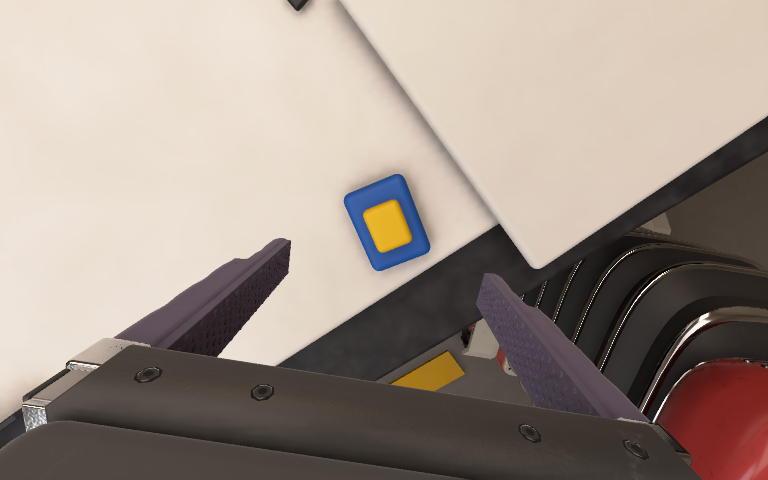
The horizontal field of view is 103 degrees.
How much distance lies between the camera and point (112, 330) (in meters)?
0.386

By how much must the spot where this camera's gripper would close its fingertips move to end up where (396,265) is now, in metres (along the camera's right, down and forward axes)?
(0.013, 0.008, 0.151)

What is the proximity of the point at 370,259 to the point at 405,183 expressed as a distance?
91mm

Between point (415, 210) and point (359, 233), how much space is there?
0.212ft

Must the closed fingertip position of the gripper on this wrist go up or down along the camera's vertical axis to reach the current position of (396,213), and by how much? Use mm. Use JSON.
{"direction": "up", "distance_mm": 49}

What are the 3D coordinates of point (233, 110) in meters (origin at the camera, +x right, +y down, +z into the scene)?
(-0.154, -0.132, 0.315)

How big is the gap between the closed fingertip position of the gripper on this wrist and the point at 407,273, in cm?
15.6

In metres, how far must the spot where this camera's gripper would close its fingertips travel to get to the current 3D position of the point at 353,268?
0.157

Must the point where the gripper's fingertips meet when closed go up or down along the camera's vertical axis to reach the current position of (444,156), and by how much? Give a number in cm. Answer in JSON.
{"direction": "up", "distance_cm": 11.0}

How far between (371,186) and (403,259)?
8.6 cm

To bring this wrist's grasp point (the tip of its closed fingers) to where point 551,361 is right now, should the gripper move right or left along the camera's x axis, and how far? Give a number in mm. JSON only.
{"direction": "right", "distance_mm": 64}

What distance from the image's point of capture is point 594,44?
275 mm

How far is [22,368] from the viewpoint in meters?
0.404

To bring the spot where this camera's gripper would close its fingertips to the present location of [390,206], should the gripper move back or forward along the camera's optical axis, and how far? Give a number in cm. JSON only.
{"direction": "forward", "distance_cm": 10.6}

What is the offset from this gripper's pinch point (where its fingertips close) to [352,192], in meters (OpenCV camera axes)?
(-0.034, -0.072, 0.117)

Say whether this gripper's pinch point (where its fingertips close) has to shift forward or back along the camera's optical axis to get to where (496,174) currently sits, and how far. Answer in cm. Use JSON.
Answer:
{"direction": "forward", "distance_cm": 10.2}

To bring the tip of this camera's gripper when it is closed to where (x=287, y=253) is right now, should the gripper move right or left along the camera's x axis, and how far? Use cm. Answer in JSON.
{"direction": "left", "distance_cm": 6.2}

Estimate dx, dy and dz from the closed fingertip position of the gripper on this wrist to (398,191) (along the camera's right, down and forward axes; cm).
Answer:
(1.4, -7.2, 11.0)

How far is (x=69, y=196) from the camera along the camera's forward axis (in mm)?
341

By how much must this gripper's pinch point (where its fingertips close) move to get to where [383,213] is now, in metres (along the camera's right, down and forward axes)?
(-0.002, -0.049, 0.108)
